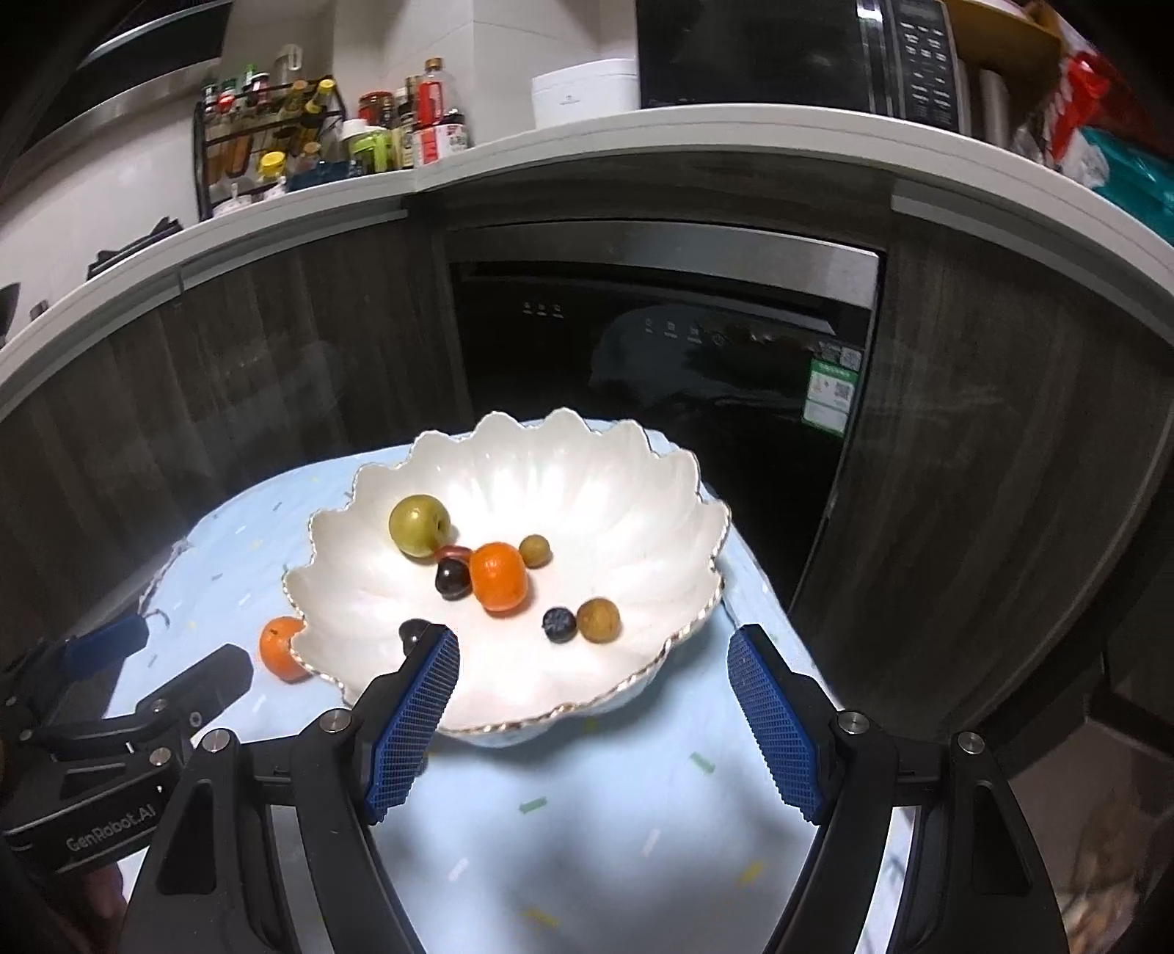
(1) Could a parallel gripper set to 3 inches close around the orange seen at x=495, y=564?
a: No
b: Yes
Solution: b
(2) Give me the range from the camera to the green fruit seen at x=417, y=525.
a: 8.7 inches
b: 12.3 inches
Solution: b
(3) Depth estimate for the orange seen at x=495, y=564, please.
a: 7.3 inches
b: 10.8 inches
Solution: b
